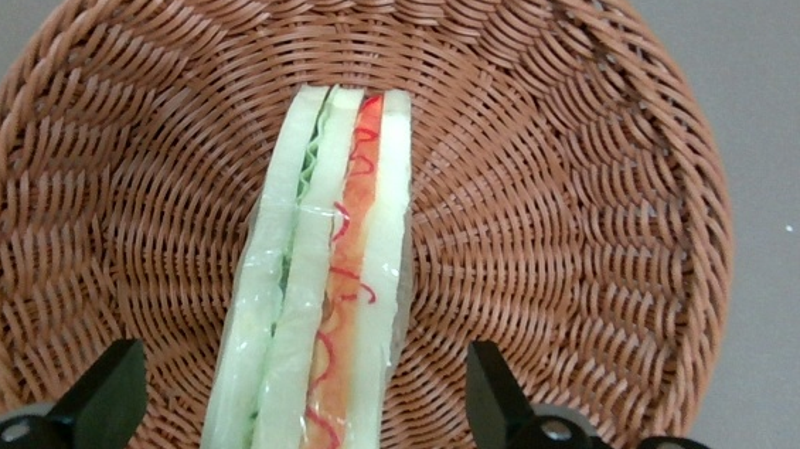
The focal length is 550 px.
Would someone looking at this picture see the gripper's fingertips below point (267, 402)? no
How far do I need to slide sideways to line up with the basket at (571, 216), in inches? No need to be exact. right by 4
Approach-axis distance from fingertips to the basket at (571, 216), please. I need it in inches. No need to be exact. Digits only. 3
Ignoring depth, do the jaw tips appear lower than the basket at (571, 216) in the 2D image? yes
